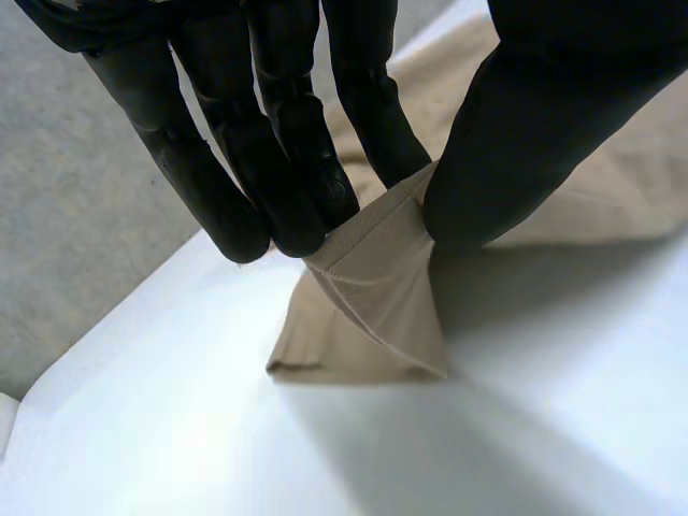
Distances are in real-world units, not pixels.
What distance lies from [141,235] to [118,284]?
0.269ft

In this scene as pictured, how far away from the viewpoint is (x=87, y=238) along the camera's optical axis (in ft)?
1.975

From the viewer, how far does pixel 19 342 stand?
595 mm

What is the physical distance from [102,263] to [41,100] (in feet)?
0.750

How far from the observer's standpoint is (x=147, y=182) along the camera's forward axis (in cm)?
62.1

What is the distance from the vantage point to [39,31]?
20.33 inches

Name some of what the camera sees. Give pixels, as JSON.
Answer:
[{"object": "beige cloth", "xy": [377, 290]}]

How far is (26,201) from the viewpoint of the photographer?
554mm

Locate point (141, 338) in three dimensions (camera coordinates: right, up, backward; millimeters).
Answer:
(-246, -92, -507)

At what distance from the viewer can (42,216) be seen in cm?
56.8

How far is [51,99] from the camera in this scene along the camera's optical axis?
53.8 centimetres

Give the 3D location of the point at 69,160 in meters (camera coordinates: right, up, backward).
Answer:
(-0.373, 0.136, -0.565)

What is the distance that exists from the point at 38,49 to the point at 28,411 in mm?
461

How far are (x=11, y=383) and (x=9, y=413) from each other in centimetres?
6.0

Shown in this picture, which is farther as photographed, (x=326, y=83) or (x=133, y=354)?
(x=326, y=83)

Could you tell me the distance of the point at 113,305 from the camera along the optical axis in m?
0.641
